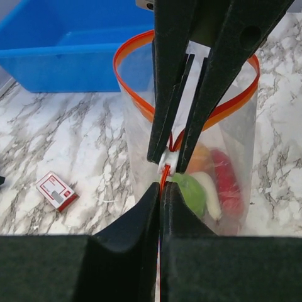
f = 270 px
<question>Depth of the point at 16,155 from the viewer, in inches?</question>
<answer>Maybe 21.5 in.</answer>
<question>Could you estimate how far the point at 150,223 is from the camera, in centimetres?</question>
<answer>It's about 9.1 cm away.</answer>
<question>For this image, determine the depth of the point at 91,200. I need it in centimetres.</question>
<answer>Close to 44.1 cm.</answer>
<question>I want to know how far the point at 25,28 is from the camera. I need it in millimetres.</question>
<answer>I'd say 670 mm.</answer>
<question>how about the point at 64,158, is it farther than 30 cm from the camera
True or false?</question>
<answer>True</answer>
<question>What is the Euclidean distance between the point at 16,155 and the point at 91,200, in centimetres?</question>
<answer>~20.6 cm</answer>
